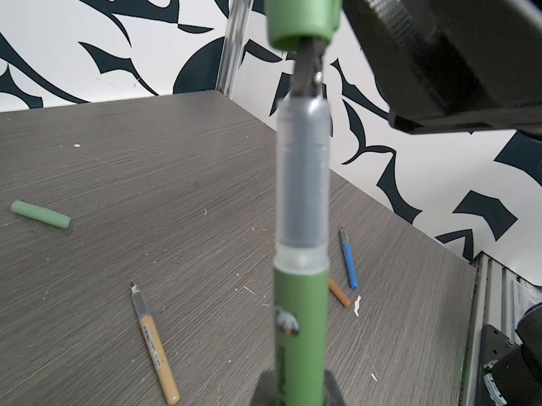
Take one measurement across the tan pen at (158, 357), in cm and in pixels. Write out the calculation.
Actual span ≈ 12.4 cm
Edges: (131, 282), (175, 403)
Apparent span = √((175 − 131)² + (403 − 282)²) = 129 px
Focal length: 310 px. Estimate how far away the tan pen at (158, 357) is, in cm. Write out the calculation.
Distance = focal length × actual span / apparent span = 310 × 12.4 / 129 = 29.8 cm
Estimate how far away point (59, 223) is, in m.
0.341
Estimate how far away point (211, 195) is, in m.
0.480
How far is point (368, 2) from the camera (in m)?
0.077
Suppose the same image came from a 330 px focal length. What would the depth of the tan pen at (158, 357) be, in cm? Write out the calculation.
Distance = focal length × actual span / apparent span = 330 × 12.4 / 129 = 31.7 cm
